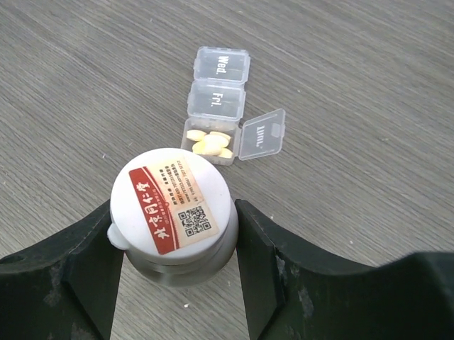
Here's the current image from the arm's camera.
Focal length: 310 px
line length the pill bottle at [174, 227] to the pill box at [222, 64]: 16.7 centimetres
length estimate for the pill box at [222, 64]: 4.1 centimetres
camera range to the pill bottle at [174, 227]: 9.4 centimetres
